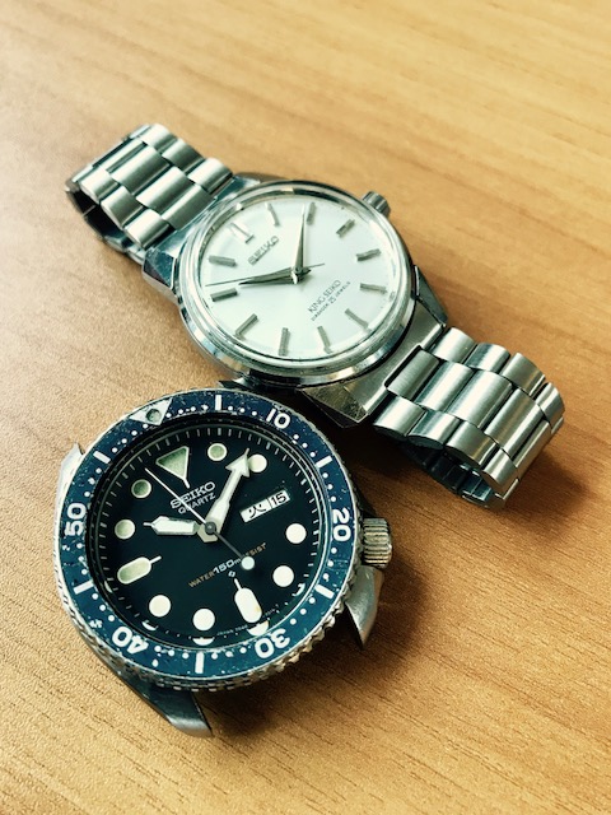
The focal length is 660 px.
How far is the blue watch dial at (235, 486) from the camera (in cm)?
8.8
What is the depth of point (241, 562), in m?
0.086
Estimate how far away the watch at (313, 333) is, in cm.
10.5
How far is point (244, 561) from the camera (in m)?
0.086
